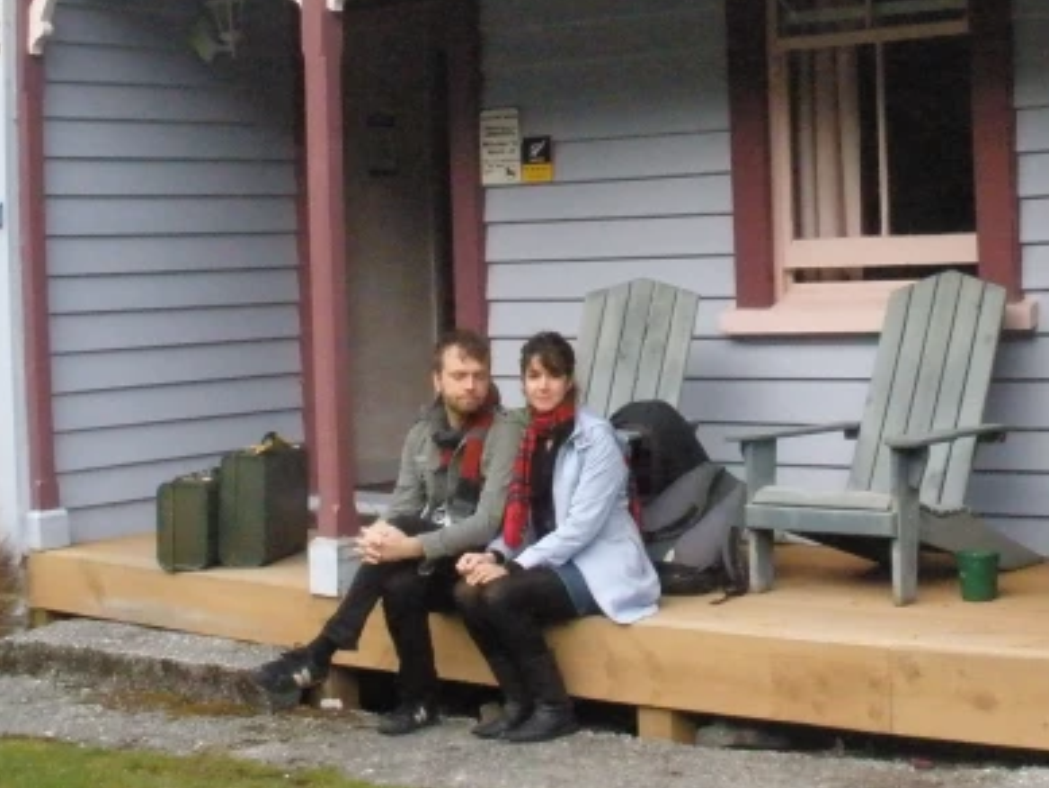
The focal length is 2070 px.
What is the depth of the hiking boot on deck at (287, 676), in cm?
618.0
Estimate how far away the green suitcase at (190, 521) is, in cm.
714.5
